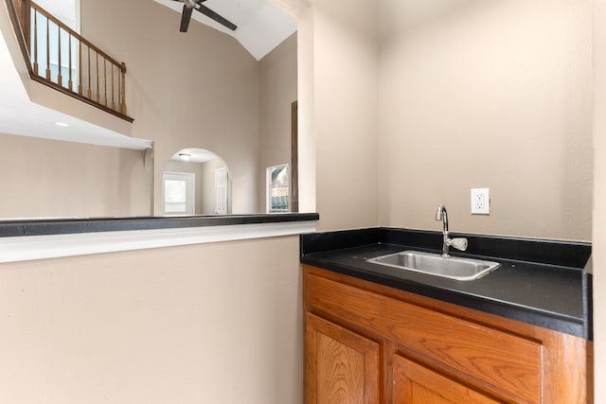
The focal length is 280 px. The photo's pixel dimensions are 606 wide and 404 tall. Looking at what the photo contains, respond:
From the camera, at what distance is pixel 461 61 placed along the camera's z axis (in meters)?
1.28

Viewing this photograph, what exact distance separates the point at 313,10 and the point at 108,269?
1.33 m

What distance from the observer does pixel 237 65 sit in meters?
4.94

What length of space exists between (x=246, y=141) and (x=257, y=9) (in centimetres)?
193

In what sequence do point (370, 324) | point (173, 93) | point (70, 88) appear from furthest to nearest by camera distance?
point (173, 93) > point (70, 88) > point (370, 324)

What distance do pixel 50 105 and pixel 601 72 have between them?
385 cm

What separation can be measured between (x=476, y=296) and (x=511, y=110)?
834 mm

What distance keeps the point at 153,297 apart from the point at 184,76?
14.6 feet

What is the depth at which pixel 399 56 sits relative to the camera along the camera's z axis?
1514 mm

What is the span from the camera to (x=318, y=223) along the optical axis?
133 centimetres

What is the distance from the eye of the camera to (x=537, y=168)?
1.07m

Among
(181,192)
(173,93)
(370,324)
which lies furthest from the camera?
(181,192)

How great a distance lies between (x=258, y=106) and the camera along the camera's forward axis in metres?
5.09

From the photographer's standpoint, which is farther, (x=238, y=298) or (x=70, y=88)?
(x=70, y=88)

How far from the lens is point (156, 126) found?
418cm

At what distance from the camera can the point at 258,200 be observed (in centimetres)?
501

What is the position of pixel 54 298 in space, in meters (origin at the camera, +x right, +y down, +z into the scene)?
(-0.64, 0.25, 0.73)

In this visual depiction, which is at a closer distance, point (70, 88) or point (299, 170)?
point (299, 170)

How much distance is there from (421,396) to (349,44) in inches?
59.7

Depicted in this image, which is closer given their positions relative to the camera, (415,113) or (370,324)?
(370,324)

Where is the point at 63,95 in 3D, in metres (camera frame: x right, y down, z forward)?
(-2.47, -1.11, 2.95)

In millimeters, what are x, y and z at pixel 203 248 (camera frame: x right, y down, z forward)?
(-349, 162, 995)

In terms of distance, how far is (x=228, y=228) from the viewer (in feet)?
3.41
